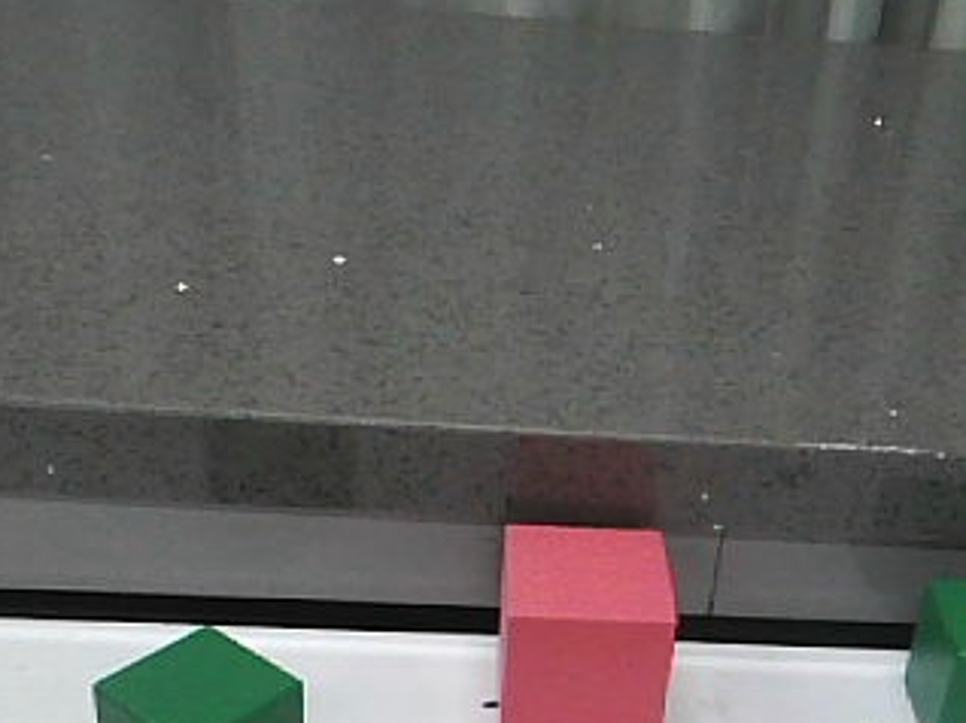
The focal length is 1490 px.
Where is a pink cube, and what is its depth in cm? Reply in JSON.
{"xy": [584, 590], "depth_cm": 52.2}
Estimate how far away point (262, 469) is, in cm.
55.6
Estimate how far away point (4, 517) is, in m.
0.567
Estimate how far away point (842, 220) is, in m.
0.769
